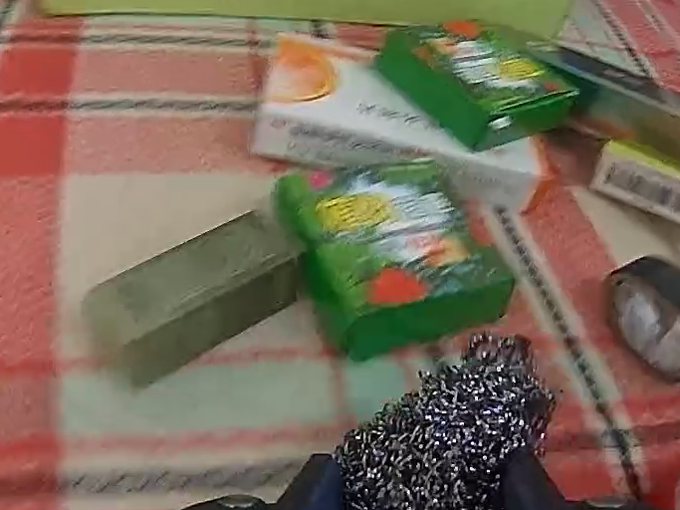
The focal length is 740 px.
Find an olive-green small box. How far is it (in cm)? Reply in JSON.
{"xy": [173, 306], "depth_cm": 18.8}
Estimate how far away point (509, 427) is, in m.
0.148
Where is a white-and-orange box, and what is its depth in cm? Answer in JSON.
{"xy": [328, 109], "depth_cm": 26.6}
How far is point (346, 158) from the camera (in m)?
0.269
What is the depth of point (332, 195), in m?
0.237
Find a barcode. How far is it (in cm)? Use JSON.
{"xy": [643, 185], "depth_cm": 30.5}
